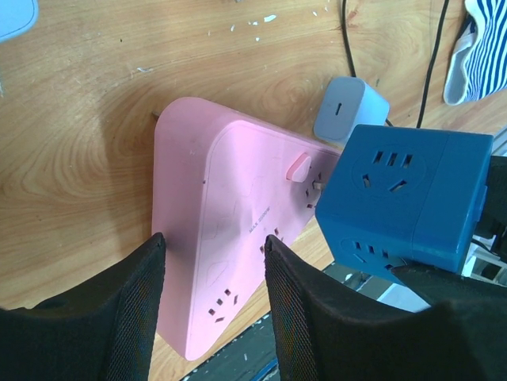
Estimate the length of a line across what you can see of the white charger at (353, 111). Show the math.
Actual size ≈ 4.1 cm
Edges: (342, 144), (364, 82)
Size in the image = √((364 - 342)² + (144 - 82)²) = 66 px
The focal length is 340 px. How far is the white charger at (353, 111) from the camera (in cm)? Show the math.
Distance = focal length · actual size / size in the image = 340 · 4.1 / 66 = 21.1 cm
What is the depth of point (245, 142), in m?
0.131
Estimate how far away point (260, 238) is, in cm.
17.5
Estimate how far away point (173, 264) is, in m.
0.151
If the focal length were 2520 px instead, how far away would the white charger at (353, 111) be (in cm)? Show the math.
Distance = focal length · actual size / size in the image = 2520 · 4.1 / 66 = 156.5 cm
